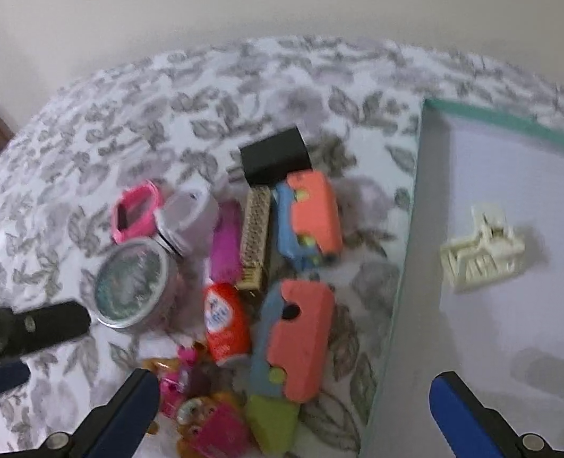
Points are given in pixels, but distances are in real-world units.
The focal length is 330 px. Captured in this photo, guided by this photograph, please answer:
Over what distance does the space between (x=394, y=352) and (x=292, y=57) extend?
1.226 feet

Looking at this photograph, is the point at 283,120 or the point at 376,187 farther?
the point at 283,120

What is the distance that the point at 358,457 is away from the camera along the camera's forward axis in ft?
0.465

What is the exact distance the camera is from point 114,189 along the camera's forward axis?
0.315 metres

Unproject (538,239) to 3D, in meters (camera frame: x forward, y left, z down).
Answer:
(0.186, -0.187, 0.000)

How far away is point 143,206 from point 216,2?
38.2cm

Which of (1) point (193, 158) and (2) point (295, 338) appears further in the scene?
(1) point (193, 158)

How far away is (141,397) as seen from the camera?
86mm

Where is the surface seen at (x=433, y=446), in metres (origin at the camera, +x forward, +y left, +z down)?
(0.135, -0.083, 0.116)

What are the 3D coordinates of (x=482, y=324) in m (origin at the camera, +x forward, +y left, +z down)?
(0.166, -0.122, 0.054)

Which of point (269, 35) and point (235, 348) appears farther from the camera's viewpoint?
point (269, 35)

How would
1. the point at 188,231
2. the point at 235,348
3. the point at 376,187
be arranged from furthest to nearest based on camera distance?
the point at 376,187 > the point at 188,231 > the point at 235,348

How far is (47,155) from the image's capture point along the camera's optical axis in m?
0.430

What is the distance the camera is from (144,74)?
486mm

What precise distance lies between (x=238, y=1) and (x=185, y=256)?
1.399 feet

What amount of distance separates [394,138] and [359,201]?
8.0 cm

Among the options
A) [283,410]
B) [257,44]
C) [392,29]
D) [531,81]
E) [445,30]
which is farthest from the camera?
[257,44]

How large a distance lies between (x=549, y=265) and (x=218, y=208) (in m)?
0.247

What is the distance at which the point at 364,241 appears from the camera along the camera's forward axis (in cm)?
21.8

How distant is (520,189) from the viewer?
0.212 meters

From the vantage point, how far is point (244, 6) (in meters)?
0.429

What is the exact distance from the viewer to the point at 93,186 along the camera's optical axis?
1.086 feet

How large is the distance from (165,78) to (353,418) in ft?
1.630
